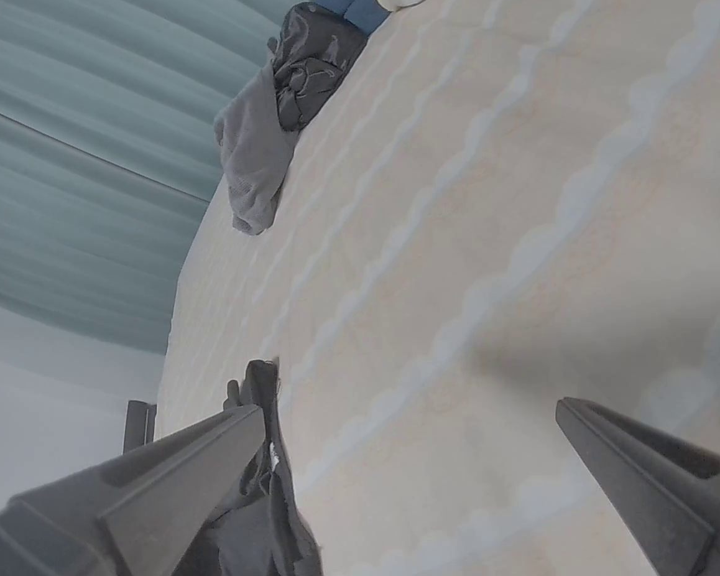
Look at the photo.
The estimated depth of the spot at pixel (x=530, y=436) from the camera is 10.3 cm.
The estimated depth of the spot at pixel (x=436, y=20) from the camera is 22.8 cm.
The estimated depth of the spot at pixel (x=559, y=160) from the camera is 11.5 cm.
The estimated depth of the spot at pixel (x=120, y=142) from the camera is 134.1 cm.
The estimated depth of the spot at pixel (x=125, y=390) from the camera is 221.6 cm.
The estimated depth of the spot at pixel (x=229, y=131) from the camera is 40.9 cm.
